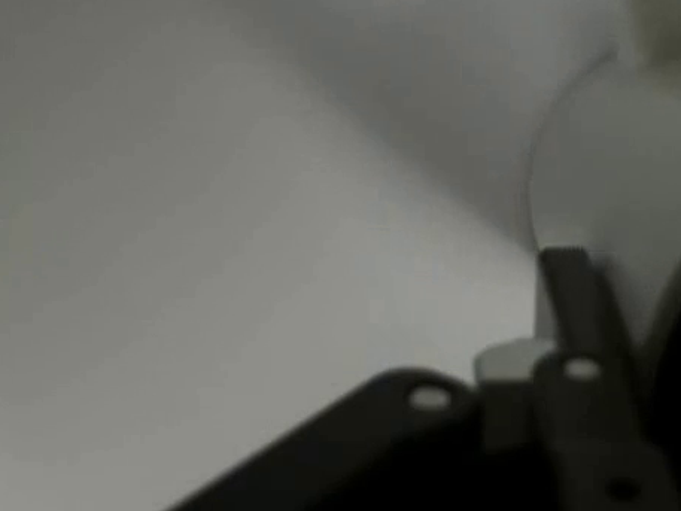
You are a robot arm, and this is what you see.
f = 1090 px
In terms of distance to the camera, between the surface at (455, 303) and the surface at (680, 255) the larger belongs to the surface at (455, 303).
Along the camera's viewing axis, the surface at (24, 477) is 0.299 m out.
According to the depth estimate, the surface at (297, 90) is 0.261 m from the camera.
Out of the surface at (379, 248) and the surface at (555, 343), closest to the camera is the surface at (555, 343).
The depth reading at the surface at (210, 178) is 0.269 m.
